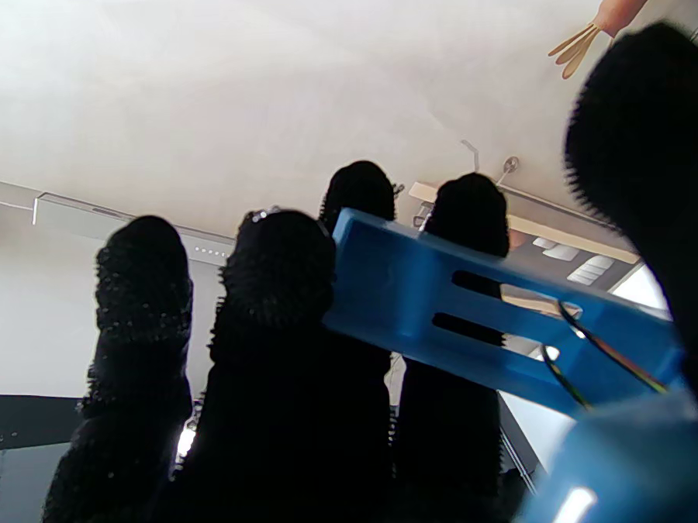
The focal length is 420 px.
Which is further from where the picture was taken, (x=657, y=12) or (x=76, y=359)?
(x=76, y=359)

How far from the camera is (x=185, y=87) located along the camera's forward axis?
0.56 m

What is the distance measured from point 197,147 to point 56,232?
26.7 cm

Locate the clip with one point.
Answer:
[499,321]

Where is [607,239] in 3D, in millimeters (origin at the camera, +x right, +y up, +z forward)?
(557, 49, 938)

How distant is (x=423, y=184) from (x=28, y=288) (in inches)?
27.54

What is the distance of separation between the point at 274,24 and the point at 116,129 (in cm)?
26.0

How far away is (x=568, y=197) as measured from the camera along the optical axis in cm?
86.6

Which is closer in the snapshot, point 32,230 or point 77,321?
point 32,230

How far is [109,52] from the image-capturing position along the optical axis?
0.51 metres

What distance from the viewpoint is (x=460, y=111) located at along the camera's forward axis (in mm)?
688

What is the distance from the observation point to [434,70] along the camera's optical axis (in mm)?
637

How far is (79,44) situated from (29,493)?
2.09 meters

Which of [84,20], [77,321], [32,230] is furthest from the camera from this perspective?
[77,321]

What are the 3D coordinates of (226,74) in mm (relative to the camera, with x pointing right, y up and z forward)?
(-167, 254, 564)

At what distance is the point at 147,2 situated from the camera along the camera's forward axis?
490 millimetres

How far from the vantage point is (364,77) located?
0.62m

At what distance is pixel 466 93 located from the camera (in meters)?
0.67
